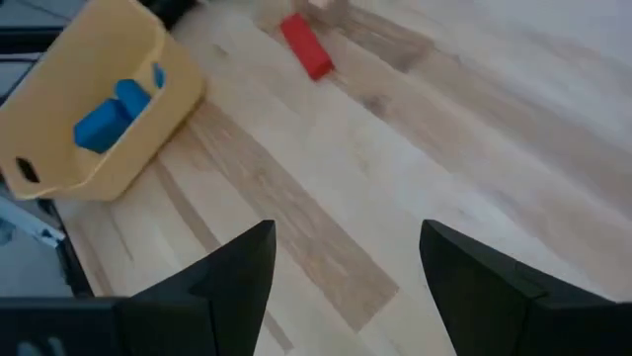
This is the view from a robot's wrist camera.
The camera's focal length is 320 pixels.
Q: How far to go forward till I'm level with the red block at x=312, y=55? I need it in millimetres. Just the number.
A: 223
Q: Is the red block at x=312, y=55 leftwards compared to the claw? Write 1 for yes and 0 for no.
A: 1
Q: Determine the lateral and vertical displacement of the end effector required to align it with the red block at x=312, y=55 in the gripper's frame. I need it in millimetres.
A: left 17 and up 59
